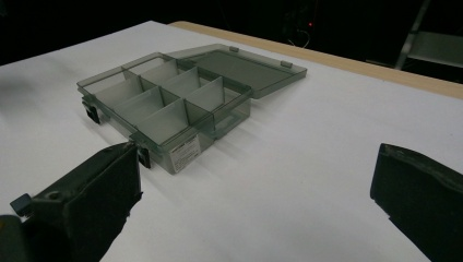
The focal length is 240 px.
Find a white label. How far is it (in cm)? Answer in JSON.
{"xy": [187, 151], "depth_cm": 23.5}
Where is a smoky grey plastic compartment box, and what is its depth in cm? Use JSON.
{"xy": [164, 117], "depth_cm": 25.7}
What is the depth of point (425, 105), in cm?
29.1
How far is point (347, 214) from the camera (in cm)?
19.1
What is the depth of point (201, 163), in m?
0.25
